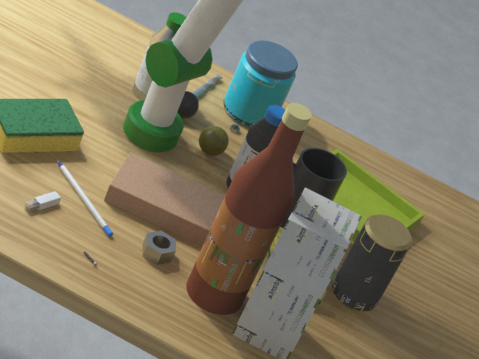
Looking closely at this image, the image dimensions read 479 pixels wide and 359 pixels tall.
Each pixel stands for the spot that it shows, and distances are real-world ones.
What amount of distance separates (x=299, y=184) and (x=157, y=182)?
189 millimetres

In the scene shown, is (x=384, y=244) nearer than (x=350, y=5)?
Yes

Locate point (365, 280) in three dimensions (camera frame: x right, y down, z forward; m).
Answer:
(0.163, 0.131, 1.776)

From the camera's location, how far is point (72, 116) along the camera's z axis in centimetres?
186.4

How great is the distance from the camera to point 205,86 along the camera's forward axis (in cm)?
208.0

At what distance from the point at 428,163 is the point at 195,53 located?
6.987ft

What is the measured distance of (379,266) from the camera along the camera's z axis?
1.759 meters

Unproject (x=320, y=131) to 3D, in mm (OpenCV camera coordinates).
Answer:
(125, -74, 2110)

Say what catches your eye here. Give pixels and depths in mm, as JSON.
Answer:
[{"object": "nut", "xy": [159, 247], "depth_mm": 1742}, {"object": "sponge", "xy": [38, 126], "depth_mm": 1823}]

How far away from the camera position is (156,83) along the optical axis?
6.123 ft

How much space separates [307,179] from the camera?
1829 millimetres

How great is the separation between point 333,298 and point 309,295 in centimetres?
19.5

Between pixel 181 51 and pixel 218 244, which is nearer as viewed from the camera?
pixel 218 244

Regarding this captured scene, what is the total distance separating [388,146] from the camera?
12.701ft

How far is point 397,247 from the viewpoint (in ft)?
5.723

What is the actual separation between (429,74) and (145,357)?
1.706 m

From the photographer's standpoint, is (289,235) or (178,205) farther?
(178,205)

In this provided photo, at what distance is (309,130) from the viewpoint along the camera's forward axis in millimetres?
2101
